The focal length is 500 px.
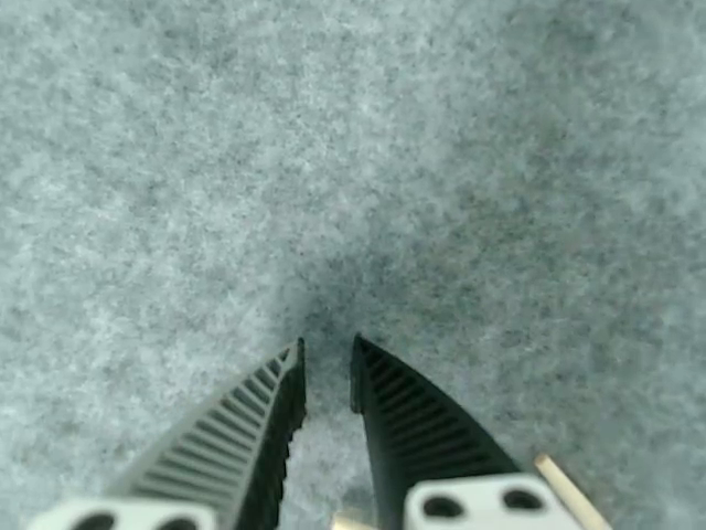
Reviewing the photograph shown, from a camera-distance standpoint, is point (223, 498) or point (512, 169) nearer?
point (223, 498)

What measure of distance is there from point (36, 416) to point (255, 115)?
0.086m

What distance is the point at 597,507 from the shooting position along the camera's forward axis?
0.129m

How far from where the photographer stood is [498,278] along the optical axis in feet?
0.386

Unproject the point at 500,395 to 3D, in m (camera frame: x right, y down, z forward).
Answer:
(0.039, 0.034, 0.123)

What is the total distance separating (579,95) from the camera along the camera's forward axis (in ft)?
0.366

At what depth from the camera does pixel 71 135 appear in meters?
0.105

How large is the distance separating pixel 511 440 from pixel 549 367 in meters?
0.021

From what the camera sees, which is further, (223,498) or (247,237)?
(247,237)

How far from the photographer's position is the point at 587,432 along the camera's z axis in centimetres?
12.6

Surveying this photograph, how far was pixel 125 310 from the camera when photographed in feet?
0.374

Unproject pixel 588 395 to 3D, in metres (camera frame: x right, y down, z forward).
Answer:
(0.061, 0.034, 0.124)

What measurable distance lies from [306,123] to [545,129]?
5.3 centimetres

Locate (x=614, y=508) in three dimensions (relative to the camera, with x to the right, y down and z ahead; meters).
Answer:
(0.071, 0.065, 0.129)

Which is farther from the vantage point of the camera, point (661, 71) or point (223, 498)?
point (661, 71)

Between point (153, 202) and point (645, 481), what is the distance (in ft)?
0.458

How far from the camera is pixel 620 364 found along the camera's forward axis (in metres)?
0.124

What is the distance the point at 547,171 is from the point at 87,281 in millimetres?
106

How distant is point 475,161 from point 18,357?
112 mm

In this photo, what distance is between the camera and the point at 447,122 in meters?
0.111

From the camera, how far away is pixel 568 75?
11.1cm
